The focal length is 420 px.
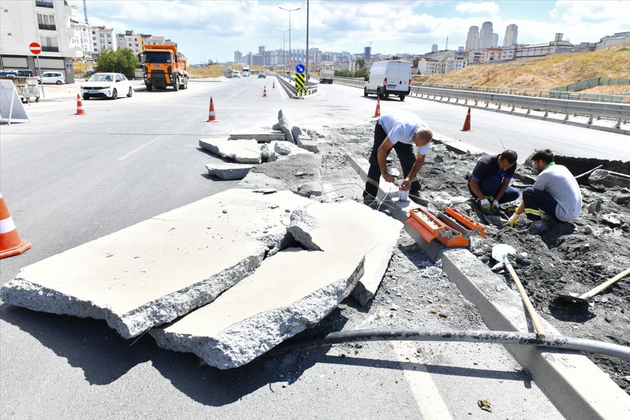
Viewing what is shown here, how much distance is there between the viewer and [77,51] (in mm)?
55406

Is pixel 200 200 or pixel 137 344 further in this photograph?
pixel 200 200

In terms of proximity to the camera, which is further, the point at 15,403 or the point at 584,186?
the point at 584,186

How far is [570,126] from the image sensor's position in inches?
715

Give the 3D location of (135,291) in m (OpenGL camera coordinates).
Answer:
(-1.25, -0.57, -2.92)

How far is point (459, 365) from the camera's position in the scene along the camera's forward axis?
290cm

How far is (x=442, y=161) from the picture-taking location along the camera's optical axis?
8820 millimetres

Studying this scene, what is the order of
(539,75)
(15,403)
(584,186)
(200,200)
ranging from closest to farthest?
(15,403) → (200,200) → (584,186) → (539,75)

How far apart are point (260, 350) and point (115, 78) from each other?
2979cm

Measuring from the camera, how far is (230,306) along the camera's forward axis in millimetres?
2939

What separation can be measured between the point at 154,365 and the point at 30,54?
5972cm

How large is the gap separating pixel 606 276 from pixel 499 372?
185 centimetres

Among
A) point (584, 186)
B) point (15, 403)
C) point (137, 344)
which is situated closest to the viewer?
point (15, 403)

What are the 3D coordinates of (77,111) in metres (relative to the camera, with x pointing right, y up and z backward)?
(-10.10, 4.21, -17.83)

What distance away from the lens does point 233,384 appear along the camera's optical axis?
2662mm

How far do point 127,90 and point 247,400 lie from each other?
3038 cm

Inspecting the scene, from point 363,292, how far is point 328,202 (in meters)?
2.28

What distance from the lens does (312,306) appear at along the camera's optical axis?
284 cm

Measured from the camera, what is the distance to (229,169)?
7707 millimetres

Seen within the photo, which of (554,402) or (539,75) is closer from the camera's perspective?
(554,402)

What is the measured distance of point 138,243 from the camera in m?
3.96

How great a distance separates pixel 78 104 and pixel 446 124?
1554cm

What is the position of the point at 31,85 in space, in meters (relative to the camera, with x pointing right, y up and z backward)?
(-15.72, 6.88, -23.27)
